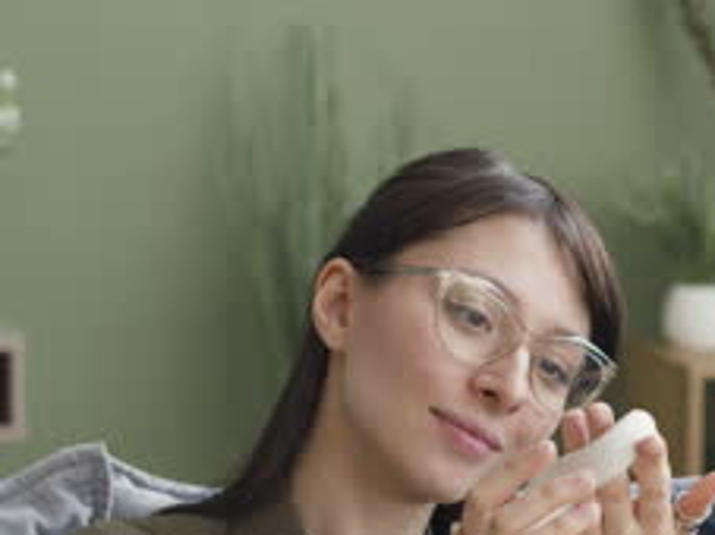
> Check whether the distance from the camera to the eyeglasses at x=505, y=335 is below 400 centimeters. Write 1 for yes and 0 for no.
1
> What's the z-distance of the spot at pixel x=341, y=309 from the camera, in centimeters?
172.2 centimeters
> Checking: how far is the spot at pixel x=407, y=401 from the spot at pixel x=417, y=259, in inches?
3.5 inches
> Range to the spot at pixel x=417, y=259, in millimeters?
1697 millimeters
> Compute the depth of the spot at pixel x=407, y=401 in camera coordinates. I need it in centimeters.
166.1 centimeters
